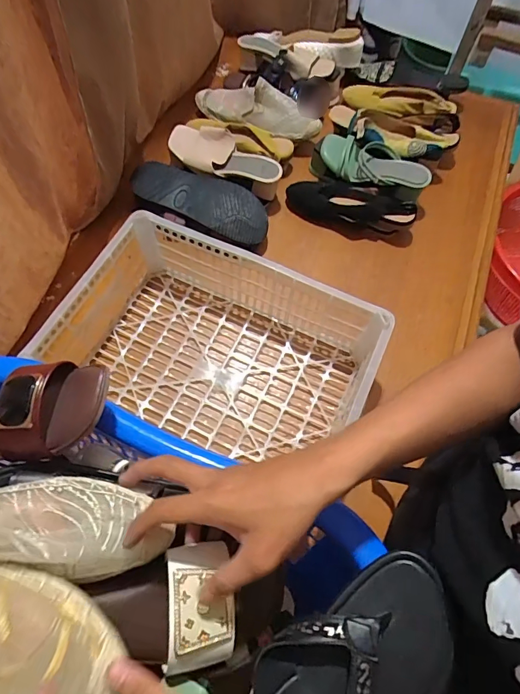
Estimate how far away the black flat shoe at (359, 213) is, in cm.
85.2
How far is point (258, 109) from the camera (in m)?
0.88
